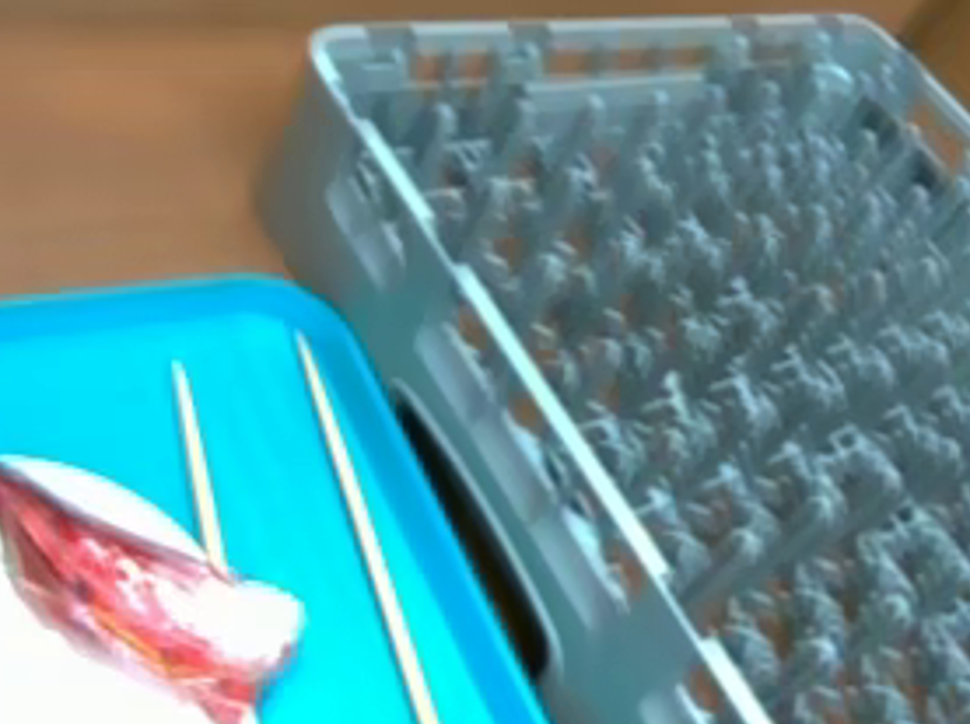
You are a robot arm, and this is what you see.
The red-and-silver wrapper is at a depth of 41 centimetres.
At its longest, the red-and-silver wrapper measures roughly 11 centimetres.
The span of the red-and-silver wrapper from edge to edge is 4 centimetres.
